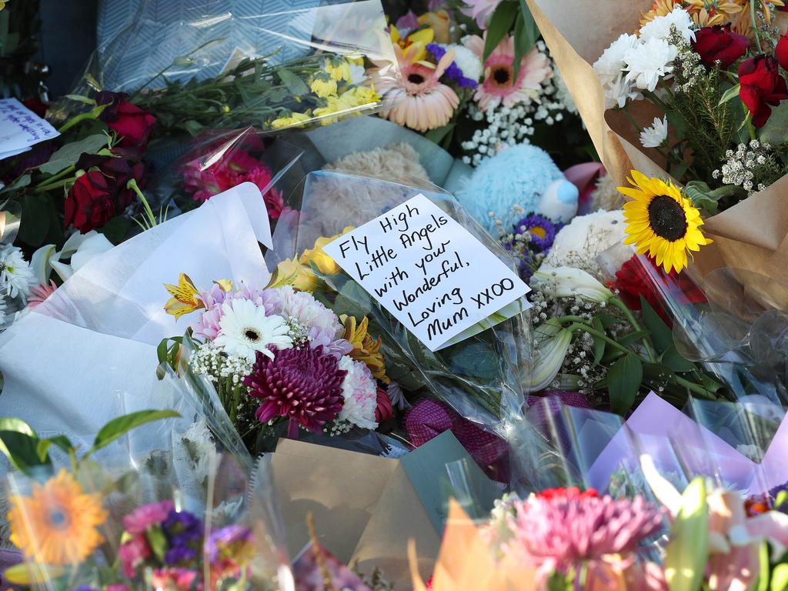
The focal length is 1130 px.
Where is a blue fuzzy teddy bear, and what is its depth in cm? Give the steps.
Location: (518, 187)
Edges: (458, 191), (576, 187)
Span in the image = √((576 − 458)² + (191 − 187)²) = 118 px
True span ≈ 15.1 cm
Distance = focal length × true span ÷ span in the image = 1130 × 15.1 ÷ 118 = 144.6 cm
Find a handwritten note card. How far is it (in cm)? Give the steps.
Location: (429, 272)
Edges: (348, 233), (513, 314)
Span in the image = √((513 − 348)² + (314 − 233)²) = 184 px
True span ≈ 17.8 cm
Distance = focal length × true span ÷ span in the image = 1130 × 17.8 ÷ 184 = 109.3 cm
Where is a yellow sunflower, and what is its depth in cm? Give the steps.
Location: (662, 222)
Edges: (632, 171), (686, 265)
Span in the image = √((686 − 632)² + (265 − 171)²) = 108 px
True span ≈ 10.5 cm
Distance = focal length × true span ÷ span in the image = 1130 × 10.5 ÷ 108 = 109.9 cm
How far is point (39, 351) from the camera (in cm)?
105.6
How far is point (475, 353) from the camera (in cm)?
108.0
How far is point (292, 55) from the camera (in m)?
1.394
